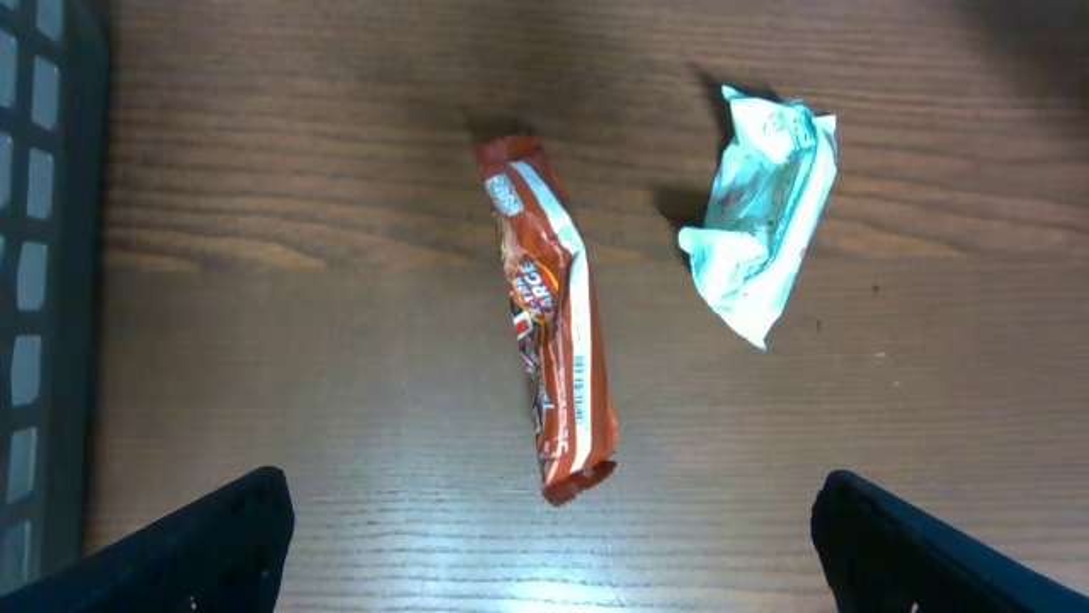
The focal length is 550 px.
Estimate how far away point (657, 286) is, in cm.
28.9
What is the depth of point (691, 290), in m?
0.29
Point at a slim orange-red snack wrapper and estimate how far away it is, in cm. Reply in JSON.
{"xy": [547, 266], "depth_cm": 25.8}
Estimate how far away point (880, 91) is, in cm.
30.5
